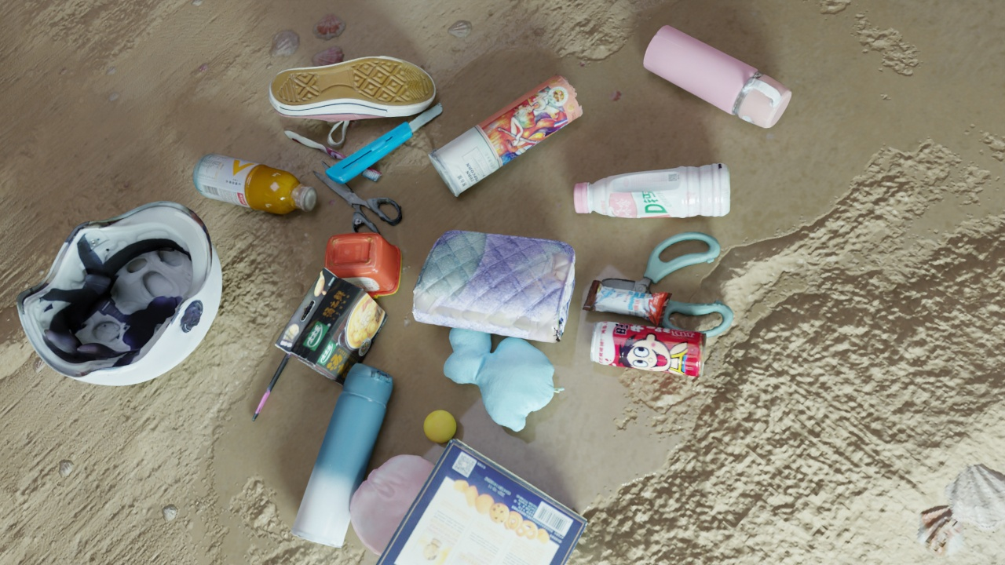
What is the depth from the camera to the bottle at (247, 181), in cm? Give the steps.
Edges: (192, 173), (317, 200)
Real size across the line of sight ≈ 18.7 cm
Size in pixels = √((317 - 192)² + (200 - 173)²) = 128 px
Focal length ≈ 720 px
Depth = focal length × real size / size in pixels = 720 × 18.7 / 128 = 105.2 cm
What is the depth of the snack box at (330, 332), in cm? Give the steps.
Edges: (359, 286), (308, 366)
Real size across the line of sight ≈ 12.1 cm
Size in pixels = √((359 - 308)² + (366 - 286)²) = 95 px
Depth = focal length × real size / size in pixels = 720 × 12.1 / 95 = 91.7 cm
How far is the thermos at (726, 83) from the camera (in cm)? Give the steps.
Edges: (648, 44), (784, 111)
Real size across the line of sight ≈ 20.5 cm
Size in pixels = √((784 - 648)² + (111 - 44)²) = 152 px
Depth = focal length × real size / size in pixels = 720 × 20.5 / 152 = 97.1 cm
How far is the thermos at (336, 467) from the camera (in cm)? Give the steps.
Edges: (374, 368), (315, 542)
Real size across the line of sight ≈ 22.8 cm
Size in pixels = √((374 - 315)² + (542 - 368)²) = 184 px
Depth = focal length × real size / size in pixels = 720 × 22.8 / 184 = 89.2 cm
